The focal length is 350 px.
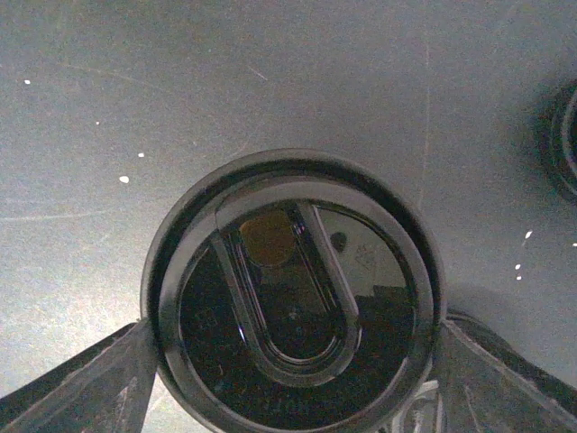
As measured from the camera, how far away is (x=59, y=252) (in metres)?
0.21

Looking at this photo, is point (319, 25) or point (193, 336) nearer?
point (193, 336)

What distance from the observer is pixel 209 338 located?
9.3 cm

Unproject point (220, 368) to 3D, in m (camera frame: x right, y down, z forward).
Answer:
(-0.017, 0.040, 0.093)

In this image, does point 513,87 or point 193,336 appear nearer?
point 193,336

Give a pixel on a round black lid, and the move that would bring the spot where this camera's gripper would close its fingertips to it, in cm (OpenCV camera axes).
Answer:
(293,299), offset (-0.1, -1.2, -0.4)

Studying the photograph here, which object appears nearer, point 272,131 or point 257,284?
point 257,284

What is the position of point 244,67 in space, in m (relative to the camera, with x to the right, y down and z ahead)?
(-0.024, -0.089, 0.207)

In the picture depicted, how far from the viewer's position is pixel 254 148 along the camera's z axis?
209 mm

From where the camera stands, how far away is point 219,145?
20.8 cm

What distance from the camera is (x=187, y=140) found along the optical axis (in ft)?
0.68

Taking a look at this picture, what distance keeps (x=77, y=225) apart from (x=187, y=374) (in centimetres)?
15.5

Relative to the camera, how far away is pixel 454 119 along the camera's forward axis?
21.1 centimetres

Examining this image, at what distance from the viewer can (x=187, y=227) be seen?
0.302 feet

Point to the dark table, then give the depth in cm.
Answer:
(271, 81), 20.8 cm

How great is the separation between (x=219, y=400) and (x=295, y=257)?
44 mm

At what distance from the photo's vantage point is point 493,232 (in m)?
0.21

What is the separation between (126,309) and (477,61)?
0.845 feet
